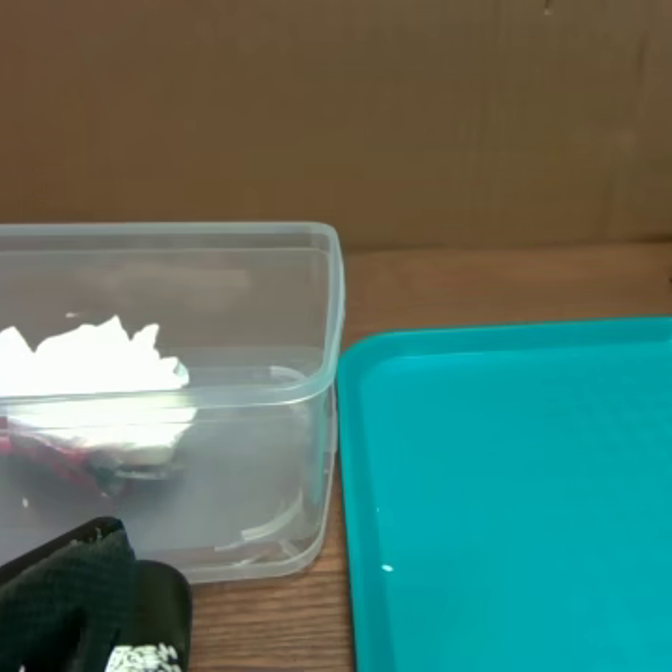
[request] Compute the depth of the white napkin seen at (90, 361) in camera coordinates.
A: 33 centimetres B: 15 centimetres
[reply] A
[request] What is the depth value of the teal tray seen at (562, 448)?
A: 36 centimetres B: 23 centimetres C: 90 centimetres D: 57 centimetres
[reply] A
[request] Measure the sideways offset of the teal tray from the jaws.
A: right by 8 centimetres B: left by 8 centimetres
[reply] A
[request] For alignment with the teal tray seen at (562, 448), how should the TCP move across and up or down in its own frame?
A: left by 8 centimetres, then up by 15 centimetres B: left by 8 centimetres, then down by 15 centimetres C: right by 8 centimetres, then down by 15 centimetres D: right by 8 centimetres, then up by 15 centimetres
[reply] C
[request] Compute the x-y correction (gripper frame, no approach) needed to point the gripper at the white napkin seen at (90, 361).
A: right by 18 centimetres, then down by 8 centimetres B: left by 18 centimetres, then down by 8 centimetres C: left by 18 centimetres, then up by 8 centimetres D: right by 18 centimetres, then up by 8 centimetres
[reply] B
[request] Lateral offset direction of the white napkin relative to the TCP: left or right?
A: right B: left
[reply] B
